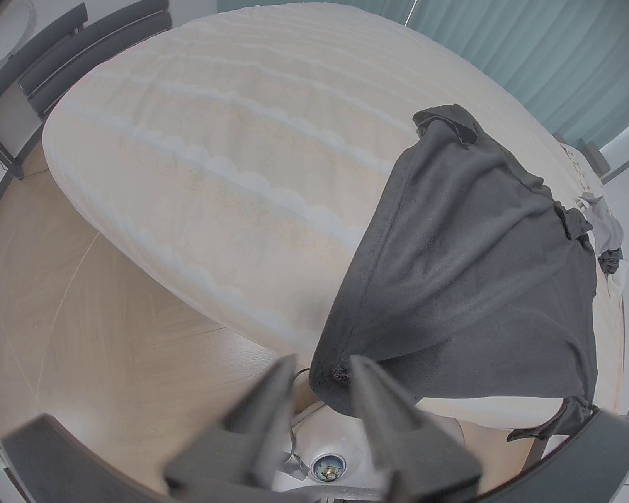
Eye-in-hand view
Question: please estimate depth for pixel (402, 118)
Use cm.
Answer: 19.1

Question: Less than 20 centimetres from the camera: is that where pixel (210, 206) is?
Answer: yes

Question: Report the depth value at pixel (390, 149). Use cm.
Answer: 16.8

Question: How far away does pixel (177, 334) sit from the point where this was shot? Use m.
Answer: 0.449

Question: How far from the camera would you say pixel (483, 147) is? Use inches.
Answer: 7.4

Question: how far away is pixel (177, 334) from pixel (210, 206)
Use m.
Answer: 0.502

